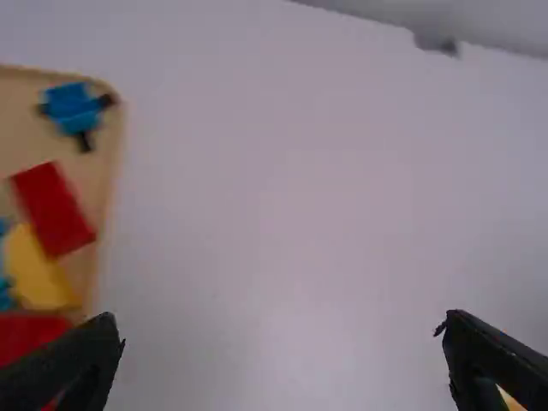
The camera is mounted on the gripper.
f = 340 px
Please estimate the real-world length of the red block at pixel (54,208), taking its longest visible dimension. approx. 6.7 cm
